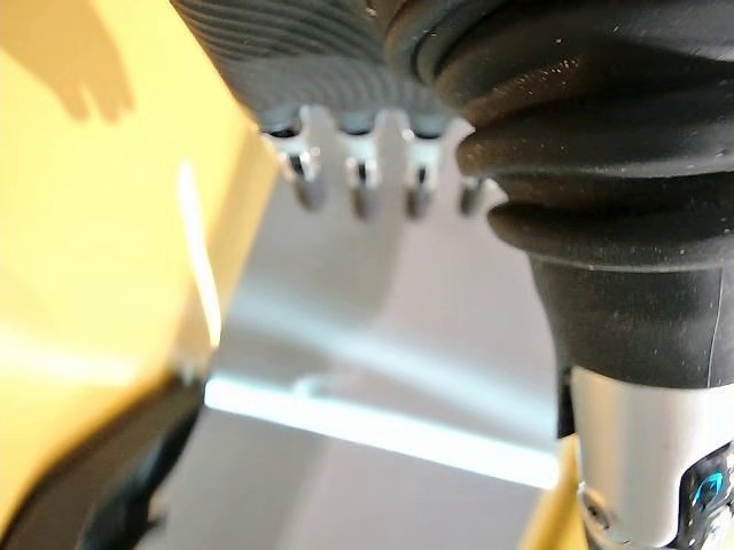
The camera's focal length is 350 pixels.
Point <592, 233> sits 0.061 metres from the camera.
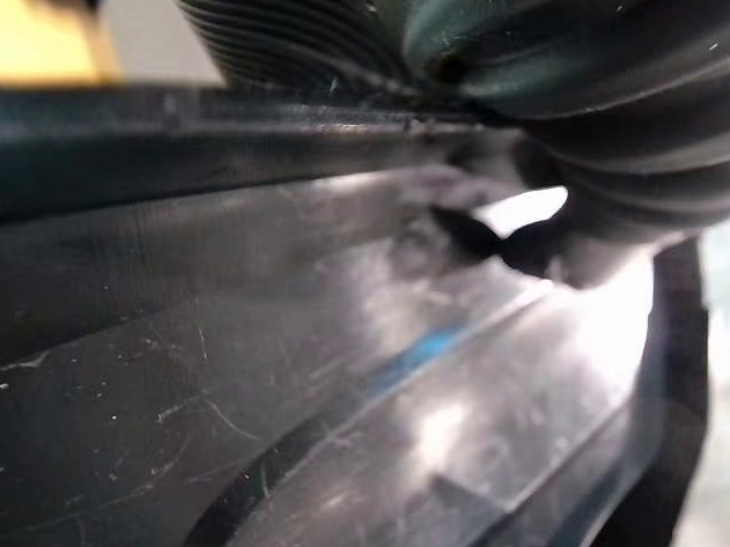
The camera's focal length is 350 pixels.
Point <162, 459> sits 0.073 metres from the camera.
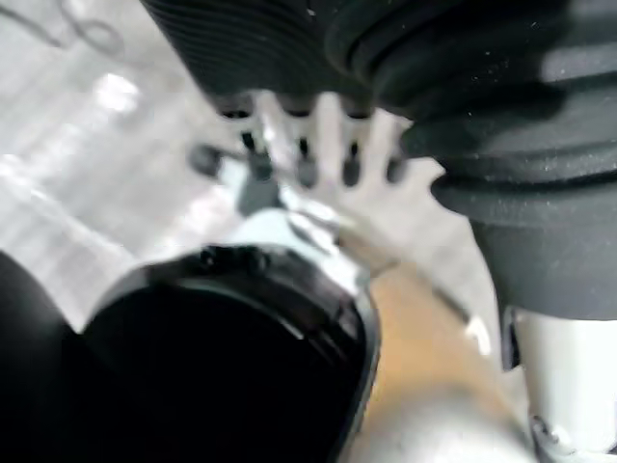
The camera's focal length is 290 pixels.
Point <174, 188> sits 0.557 metres from the camera.
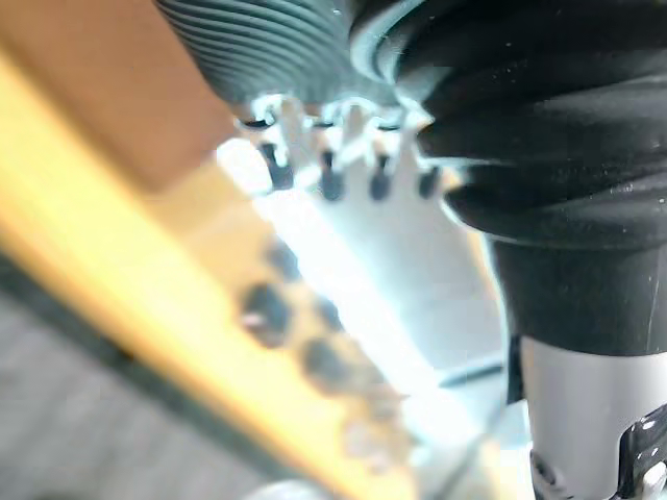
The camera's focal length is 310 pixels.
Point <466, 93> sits 0.063 metres from the camera.
